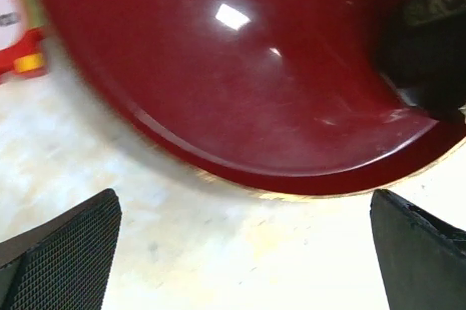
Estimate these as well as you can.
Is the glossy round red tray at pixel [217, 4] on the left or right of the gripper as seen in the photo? left
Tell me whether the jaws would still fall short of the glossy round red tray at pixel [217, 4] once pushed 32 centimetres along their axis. no
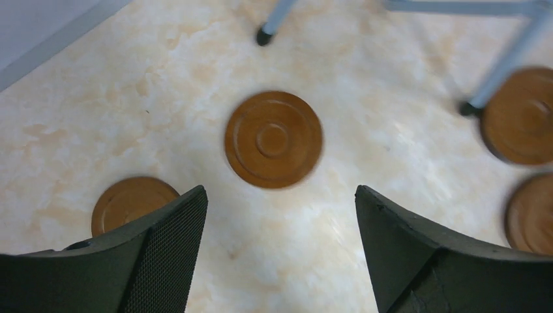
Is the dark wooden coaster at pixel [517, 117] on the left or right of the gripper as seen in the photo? right
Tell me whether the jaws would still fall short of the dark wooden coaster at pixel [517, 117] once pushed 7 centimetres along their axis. yes
